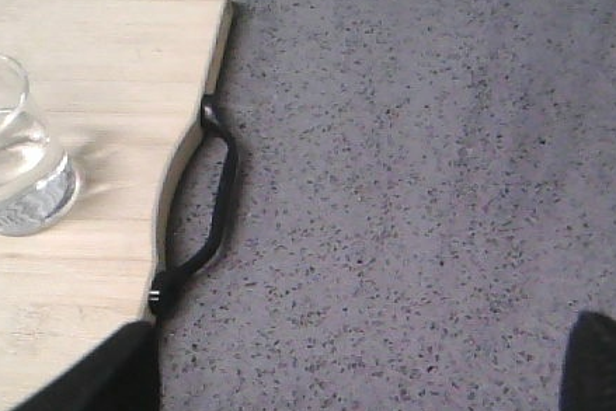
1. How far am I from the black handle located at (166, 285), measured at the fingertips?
17.9 centimetres in a straight line.
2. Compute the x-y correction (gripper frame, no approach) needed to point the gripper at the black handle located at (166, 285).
Go 8.0 centimetres left and 6.6 centimetres down.
